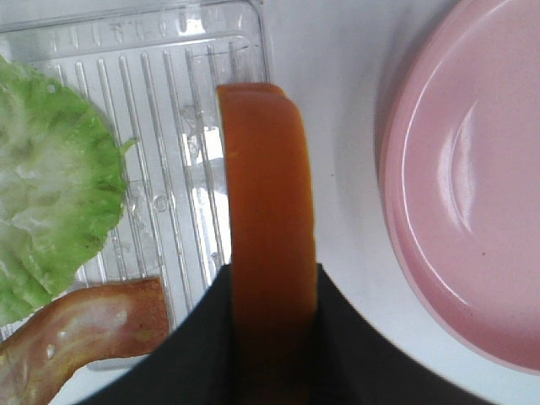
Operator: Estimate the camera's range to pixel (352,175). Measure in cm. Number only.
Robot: 22.3
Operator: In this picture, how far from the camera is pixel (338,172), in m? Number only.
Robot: 0.222
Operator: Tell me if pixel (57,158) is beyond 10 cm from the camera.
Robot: Yes
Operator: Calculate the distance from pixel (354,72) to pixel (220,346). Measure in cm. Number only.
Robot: 16.9
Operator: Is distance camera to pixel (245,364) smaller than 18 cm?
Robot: Yes
